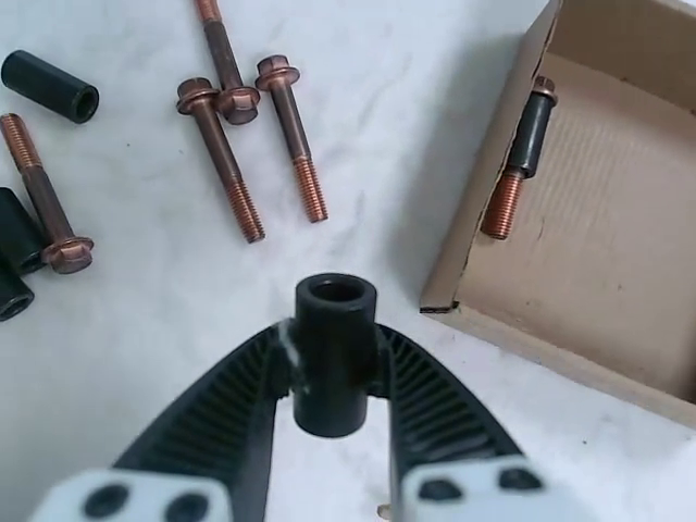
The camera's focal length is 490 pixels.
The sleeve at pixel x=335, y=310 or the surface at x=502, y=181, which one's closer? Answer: The sleeve at pixel x=335, y=310
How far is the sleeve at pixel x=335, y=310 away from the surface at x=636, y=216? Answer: 18.9 cm
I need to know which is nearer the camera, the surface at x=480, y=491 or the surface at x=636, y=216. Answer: The surface at x=480, y=491
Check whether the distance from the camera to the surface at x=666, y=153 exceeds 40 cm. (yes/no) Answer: No
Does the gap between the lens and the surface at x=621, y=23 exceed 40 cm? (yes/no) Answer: No
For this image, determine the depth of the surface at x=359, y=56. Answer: 23.4 cm
